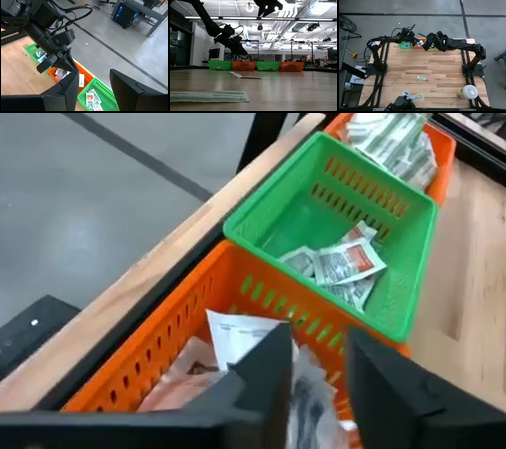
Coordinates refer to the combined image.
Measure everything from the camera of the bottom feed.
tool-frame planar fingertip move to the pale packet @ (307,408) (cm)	left: 0.4; down: 4.1
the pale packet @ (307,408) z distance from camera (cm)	14.4
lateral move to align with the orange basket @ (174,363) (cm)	left: 6.9
